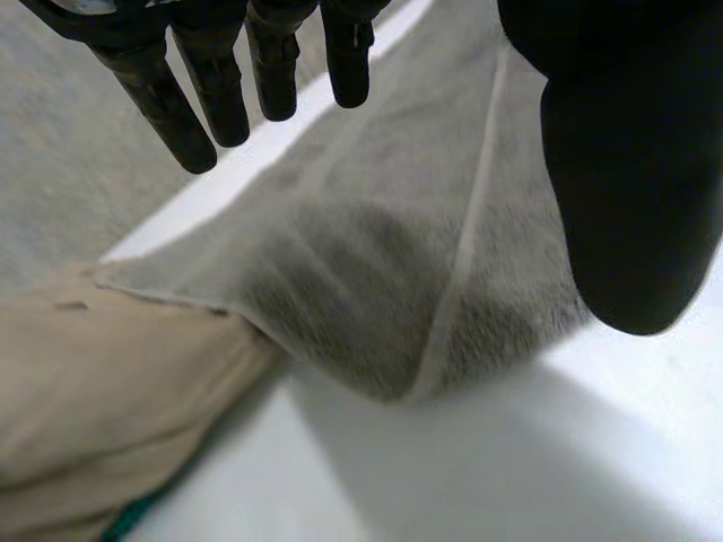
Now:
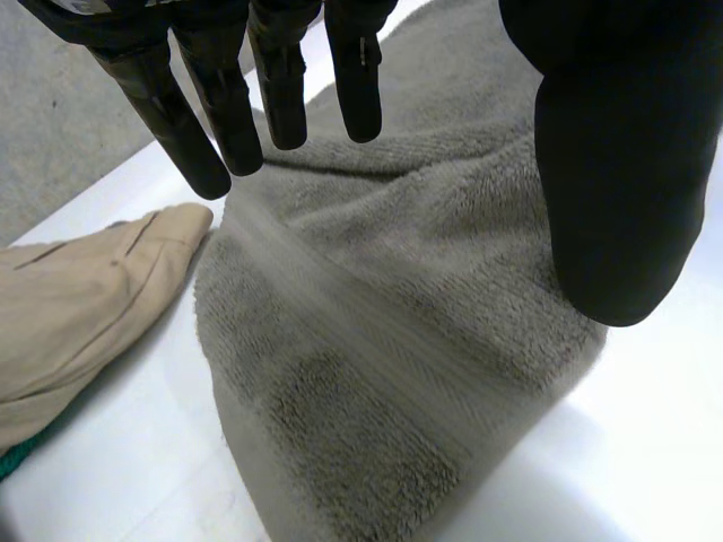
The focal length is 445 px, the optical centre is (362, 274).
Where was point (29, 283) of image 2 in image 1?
[139, 303]
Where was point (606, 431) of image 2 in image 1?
out of view
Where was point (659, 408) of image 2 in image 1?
out of view
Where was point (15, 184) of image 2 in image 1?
[103, 198]
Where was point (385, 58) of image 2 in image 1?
hidden
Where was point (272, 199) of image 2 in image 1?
[411, 193]
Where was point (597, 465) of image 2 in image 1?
out of view
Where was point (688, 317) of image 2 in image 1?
out of view
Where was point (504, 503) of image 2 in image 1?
out of view
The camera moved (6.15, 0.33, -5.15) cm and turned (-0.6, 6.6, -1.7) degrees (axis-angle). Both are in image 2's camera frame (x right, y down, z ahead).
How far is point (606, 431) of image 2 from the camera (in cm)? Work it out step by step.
In image 1: out of view, so can't triangulate
Depth ≈ 14.0 cm
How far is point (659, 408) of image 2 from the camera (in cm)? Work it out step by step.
In image 1: out of view, so can't triangulate
Depth ≈ 13.8 cm
